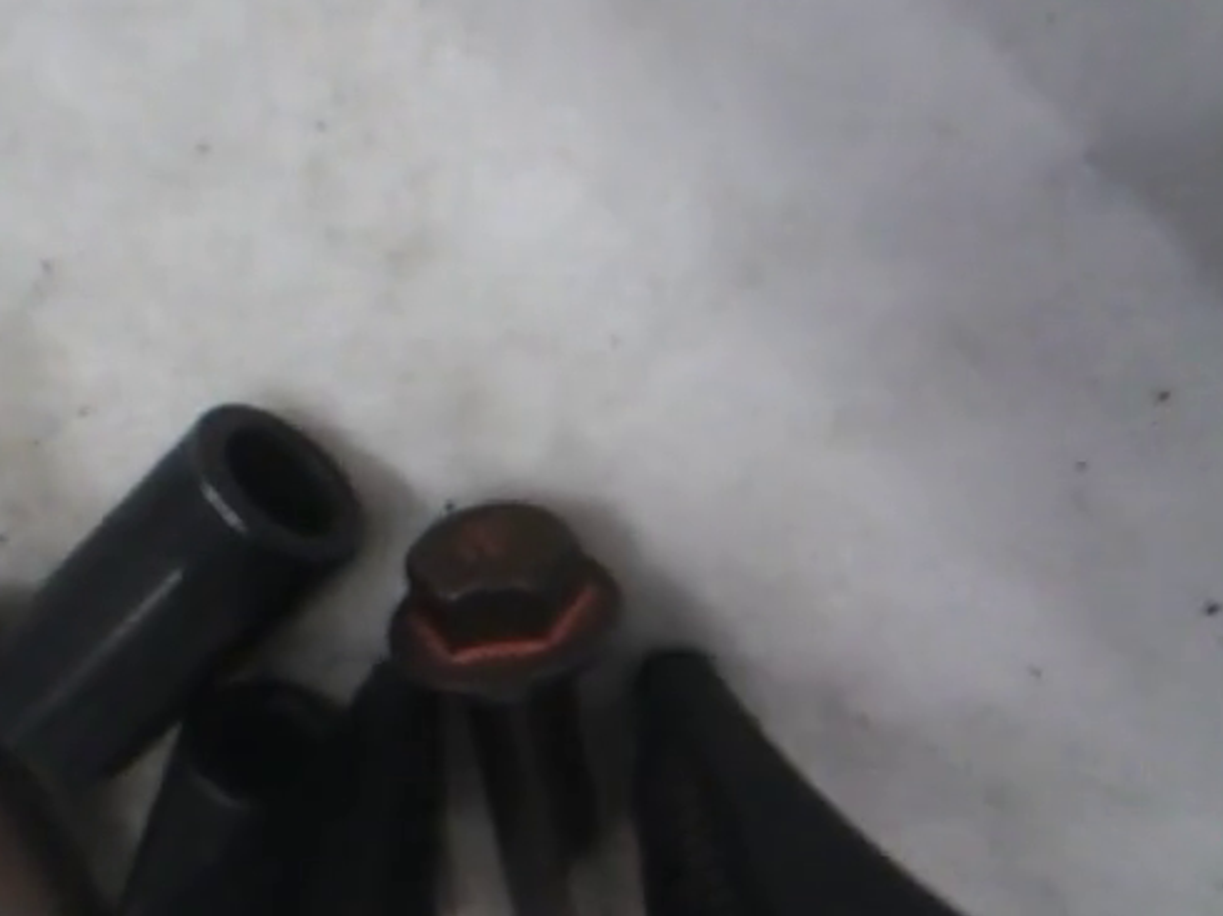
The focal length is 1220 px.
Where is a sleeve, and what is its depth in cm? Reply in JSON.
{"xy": [180, 575], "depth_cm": 10.1}
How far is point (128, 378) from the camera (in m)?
0.11
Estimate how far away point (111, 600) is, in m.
0.10
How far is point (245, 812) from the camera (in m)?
0.11
